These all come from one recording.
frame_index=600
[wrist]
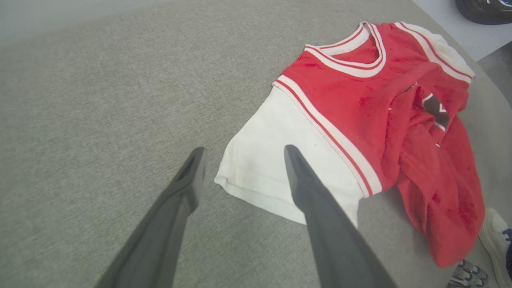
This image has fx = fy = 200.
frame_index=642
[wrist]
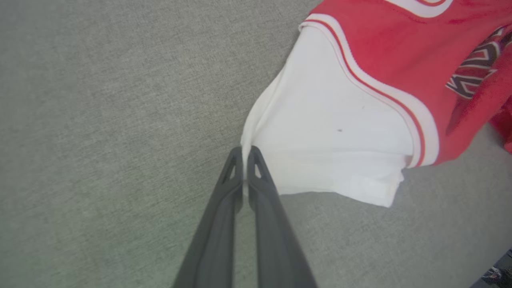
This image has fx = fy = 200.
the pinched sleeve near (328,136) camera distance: 14.0 cm.
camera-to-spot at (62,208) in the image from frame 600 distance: 14.1 cm.
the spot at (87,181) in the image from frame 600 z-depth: 15.2 cm.
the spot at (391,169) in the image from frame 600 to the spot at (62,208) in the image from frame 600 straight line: 28.4 cm.
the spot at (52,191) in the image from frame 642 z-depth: 12.4 cm.
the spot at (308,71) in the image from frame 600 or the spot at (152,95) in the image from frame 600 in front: The spot at (152,95) in the image from frame 600.
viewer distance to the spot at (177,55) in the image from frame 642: 15.0 cm.
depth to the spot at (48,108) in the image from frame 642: 13.4 cm.
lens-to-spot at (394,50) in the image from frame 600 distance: 30.1 cm.
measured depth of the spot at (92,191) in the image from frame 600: 15.0 cm.
